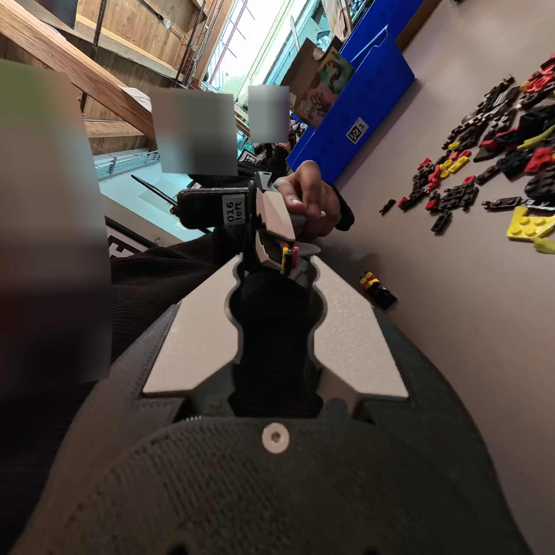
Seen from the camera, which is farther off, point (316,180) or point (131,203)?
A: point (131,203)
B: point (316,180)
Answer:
A
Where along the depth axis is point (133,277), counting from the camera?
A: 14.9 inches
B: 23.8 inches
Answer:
A
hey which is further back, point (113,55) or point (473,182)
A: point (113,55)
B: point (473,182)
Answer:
A
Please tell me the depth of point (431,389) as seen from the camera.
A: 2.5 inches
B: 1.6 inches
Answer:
A
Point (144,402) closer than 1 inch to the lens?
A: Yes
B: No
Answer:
B
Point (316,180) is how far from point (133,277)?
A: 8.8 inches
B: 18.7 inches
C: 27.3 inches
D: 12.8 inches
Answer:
D
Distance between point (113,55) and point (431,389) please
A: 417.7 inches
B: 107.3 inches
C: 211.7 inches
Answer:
C
